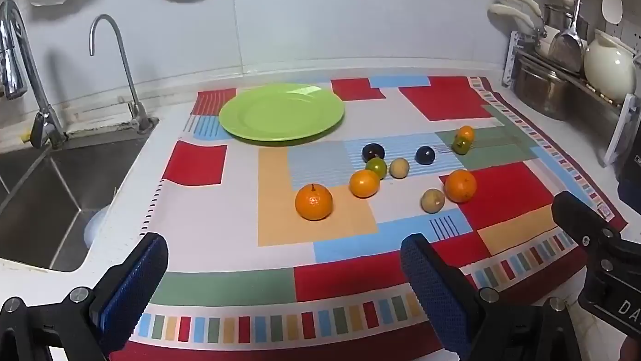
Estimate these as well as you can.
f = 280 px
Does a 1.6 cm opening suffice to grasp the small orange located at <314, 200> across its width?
Nope
